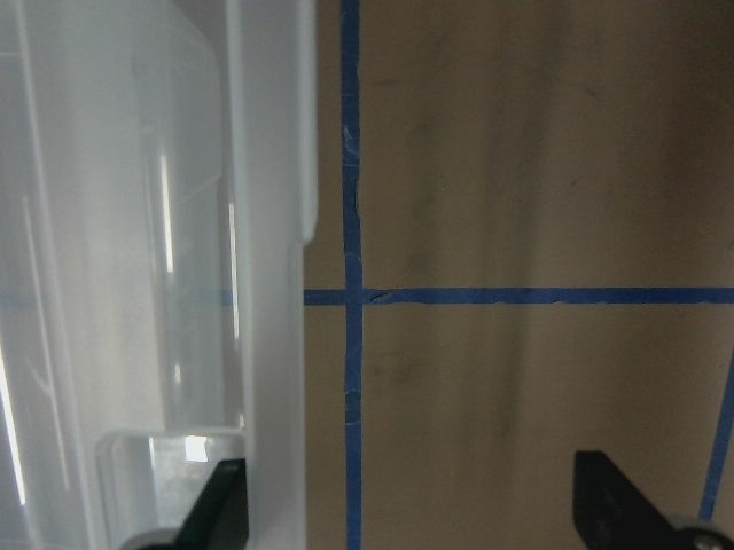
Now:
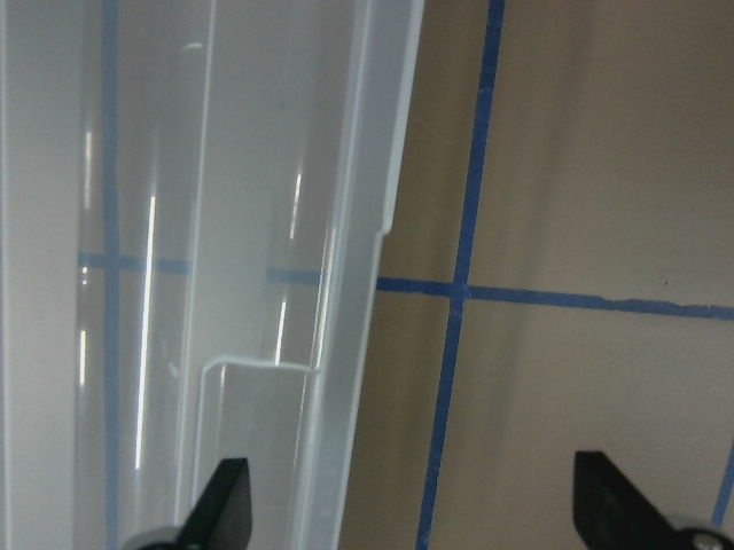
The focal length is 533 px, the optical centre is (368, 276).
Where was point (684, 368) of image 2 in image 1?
out of view
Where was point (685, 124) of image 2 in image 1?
out of view
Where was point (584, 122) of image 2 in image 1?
out of view
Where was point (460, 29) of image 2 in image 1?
out of view
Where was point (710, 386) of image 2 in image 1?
out of view
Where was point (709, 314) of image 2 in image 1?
out of view
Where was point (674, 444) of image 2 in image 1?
out of view
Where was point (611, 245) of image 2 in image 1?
out of view
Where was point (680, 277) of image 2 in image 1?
out of view
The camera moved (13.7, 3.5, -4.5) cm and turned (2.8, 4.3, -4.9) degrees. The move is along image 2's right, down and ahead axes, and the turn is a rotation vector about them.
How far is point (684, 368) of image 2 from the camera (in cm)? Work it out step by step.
Match in image 1: out of view, so can't triangulate
Depth ≈ 39.7 cm
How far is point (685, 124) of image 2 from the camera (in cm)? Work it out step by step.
Match in image 1: out of view, so can't triangulate
Depth ≈ 35.4 cm
